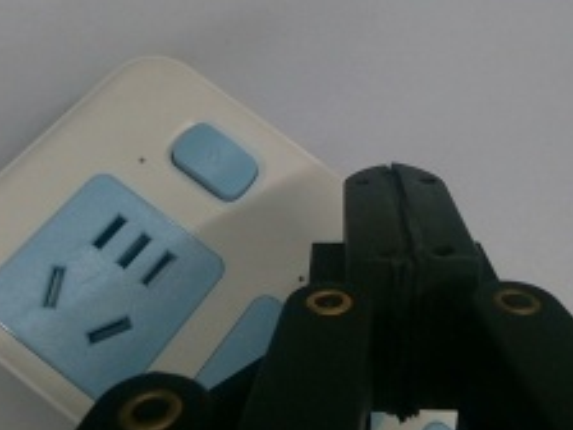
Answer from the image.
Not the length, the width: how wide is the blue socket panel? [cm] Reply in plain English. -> Just about 3.4 centimeters.
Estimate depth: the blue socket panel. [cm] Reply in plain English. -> It's about 10.7 centimeters away.
